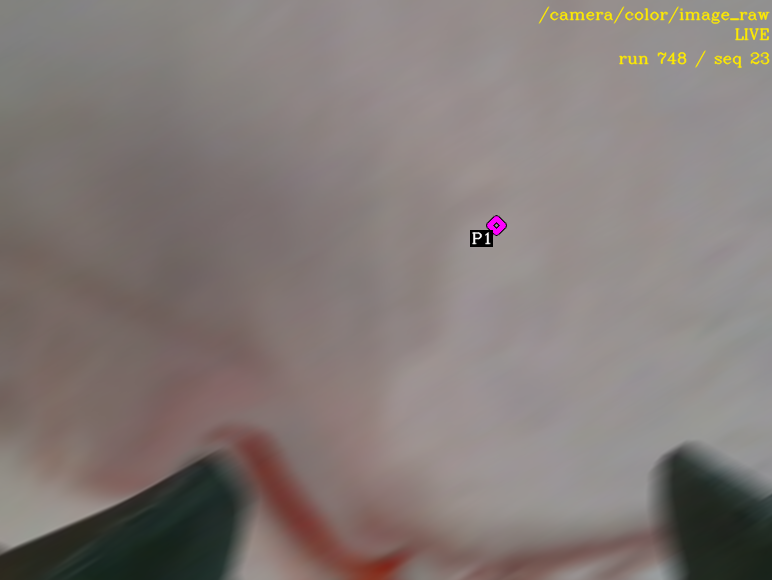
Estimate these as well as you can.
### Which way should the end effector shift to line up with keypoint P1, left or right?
right

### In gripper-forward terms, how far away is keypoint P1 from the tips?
8.0 cm more.

